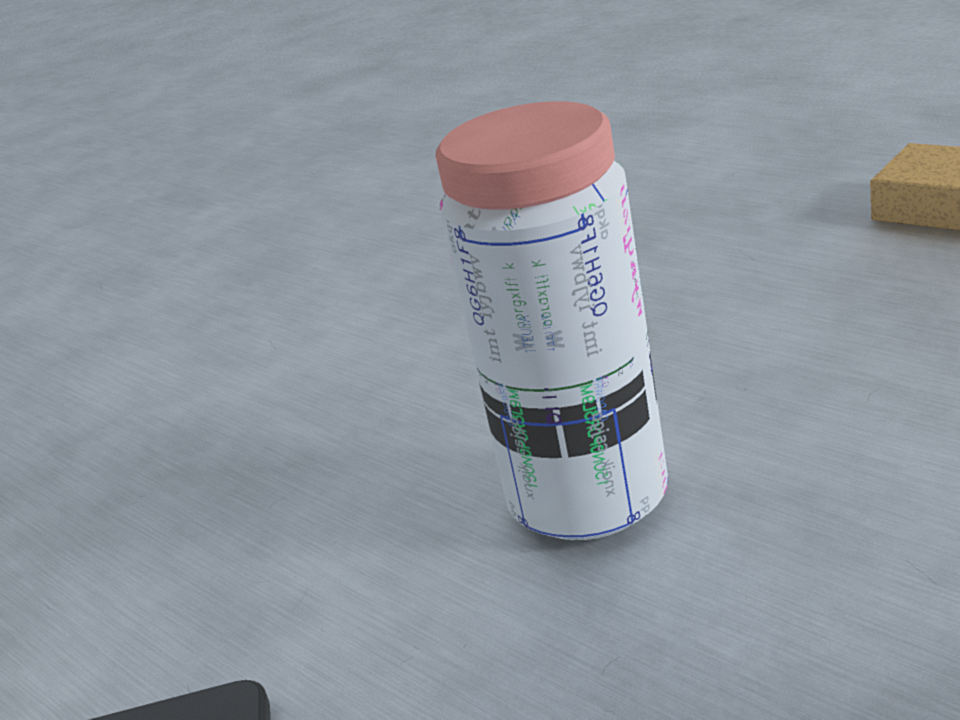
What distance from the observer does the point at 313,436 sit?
0.532 metres

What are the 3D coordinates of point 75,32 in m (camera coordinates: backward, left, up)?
(-1.411, 0.477, 0.386)

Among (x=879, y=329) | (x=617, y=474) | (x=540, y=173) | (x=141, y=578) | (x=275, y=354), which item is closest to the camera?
(x=540, y=173)

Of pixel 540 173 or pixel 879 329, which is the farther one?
pixel 879 329

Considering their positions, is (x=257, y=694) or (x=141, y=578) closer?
(x=257, y=694)

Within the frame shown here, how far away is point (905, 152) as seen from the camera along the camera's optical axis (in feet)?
2.016

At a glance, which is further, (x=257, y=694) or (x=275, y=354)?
(x=275, y=354)

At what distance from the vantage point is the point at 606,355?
39.3 cm

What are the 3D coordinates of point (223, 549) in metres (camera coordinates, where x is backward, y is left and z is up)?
(-0.472, 0.101, -0.075)

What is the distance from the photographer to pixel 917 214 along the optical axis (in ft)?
1.931

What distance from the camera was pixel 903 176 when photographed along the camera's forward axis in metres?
0.591

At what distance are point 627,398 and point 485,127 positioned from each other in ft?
0.335

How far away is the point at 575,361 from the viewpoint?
39.0cm

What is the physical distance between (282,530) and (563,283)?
6.73 inches

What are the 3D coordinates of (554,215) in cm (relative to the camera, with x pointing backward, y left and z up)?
(-36.6, -2.3, 4.4)

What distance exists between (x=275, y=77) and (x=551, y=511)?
74.0 cm

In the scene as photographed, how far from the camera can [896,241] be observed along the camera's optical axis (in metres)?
0.583

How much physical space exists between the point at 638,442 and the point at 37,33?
4.149ft

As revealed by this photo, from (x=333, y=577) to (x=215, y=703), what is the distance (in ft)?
0.235

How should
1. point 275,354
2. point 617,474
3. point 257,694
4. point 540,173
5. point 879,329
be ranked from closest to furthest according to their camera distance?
point 540,173, point 257,694, point 617,474, point 879,329, point 275,354

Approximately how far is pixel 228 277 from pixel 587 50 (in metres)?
0.396

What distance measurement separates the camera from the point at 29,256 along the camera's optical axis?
796 millimetres

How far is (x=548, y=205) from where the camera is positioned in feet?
1.205
